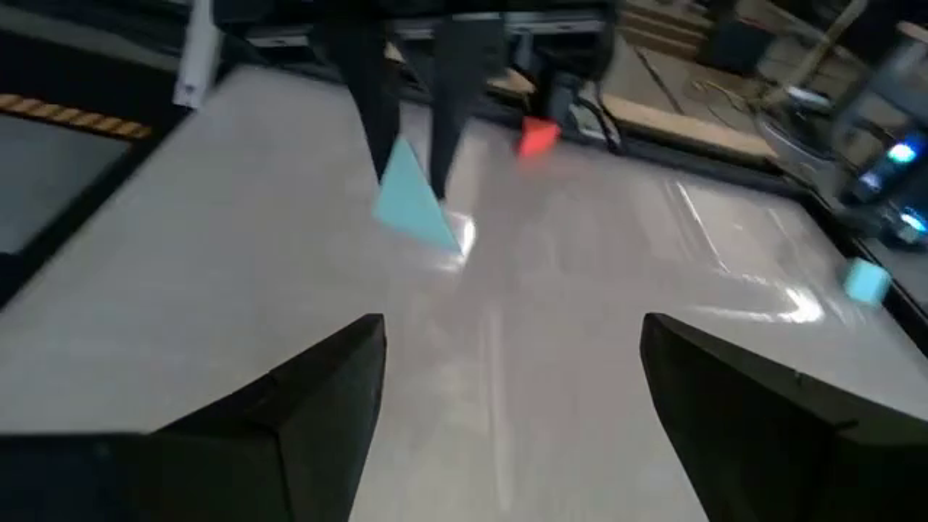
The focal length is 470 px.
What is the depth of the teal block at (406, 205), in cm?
19.9
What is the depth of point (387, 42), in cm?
22.8
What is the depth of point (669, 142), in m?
0.61
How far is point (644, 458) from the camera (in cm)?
29.7
